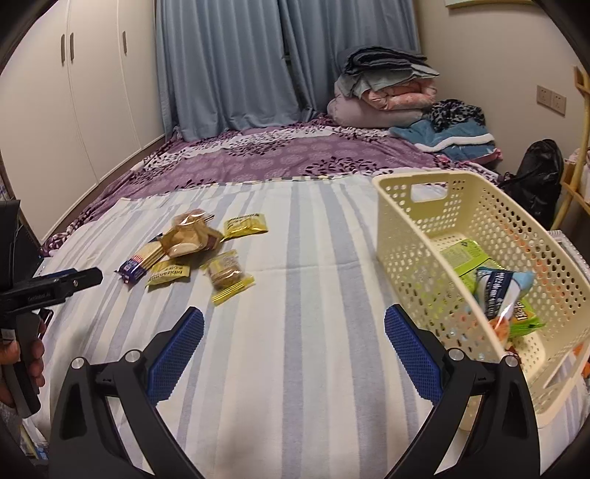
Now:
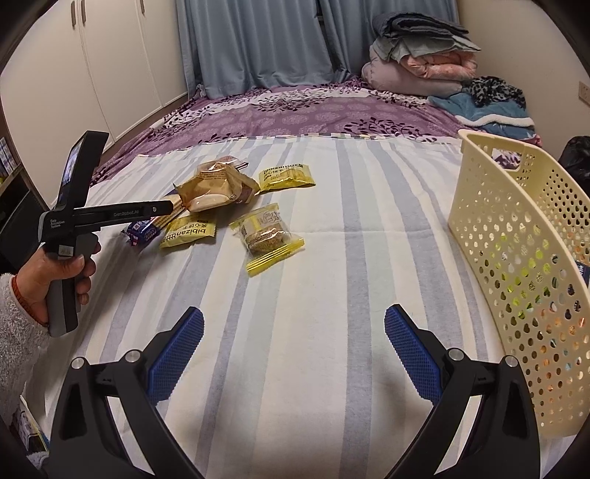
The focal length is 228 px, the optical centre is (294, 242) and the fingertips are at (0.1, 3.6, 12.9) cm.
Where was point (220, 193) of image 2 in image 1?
[192, 242]
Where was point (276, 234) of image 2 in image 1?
[233, 273]
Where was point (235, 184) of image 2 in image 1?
[202, 236]
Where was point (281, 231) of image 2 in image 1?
[237, 271]
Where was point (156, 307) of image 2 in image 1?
[146, 331]
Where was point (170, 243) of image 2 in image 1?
[155, 282]
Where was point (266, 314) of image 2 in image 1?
[226, 332]
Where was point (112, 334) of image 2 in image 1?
[110, 352]
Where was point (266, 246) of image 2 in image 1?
[226, 283]
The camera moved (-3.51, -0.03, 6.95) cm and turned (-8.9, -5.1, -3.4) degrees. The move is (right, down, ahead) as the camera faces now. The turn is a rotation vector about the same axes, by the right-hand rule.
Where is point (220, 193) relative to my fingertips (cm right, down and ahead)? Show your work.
Match in image 1: (192, 242)
Lens distortion: too large to triangulate
Depth: about 23.7 cm
Right of the camera: about -8.1 cm
Down from the camera: about -5.4 cm
From the fingertips = (right, down, depth) - fingertips = (-8.1, -5.4, 23.7) - (0.1, 3.6, 12.9) = (-8.2, -9.0, 10.8) cm
Would closing now pinch that exact spot? no
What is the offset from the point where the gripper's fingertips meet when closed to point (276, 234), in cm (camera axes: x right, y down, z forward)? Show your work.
Match in image 1: (233, 273)
Lens distortion: too large to triangulate
Depth: about 20.8 cm
Right of the camera = (x - centre x) * depth / focal length = (276 - 294) * 20.8 / 228 = -1.6 cm
Down from the camera = (y - centre y) * depth / focal length = (234 - 242) * 20.8 / 228 = -0.7 cm
From the fingertips = (right, down, depth) - fingertips = (-1.6, -0.7, 20.8) - (0.1, 3.6, 12.9) = (-1.7, -4.3, 7.9) cm
Would closing now pinch that exact spot? no
